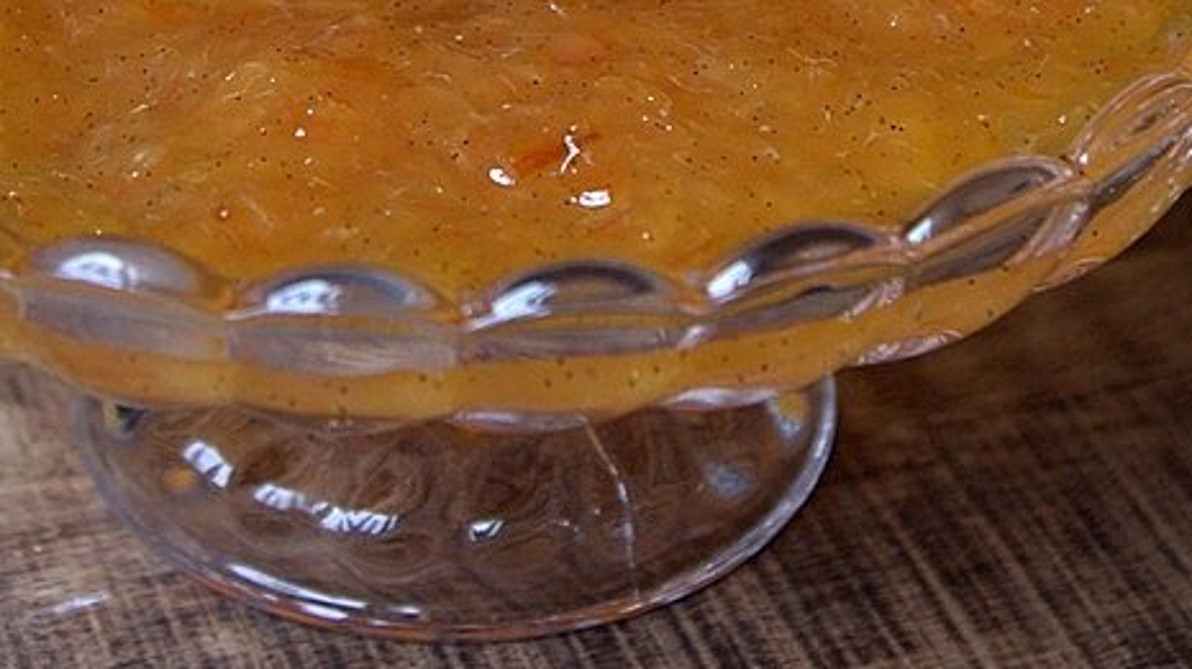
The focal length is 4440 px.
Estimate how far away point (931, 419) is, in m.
0.380
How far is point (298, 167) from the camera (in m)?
0.338
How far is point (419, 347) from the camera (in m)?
0.325
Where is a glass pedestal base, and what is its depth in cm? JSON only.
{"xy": [457, 508], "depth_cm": 36.6}
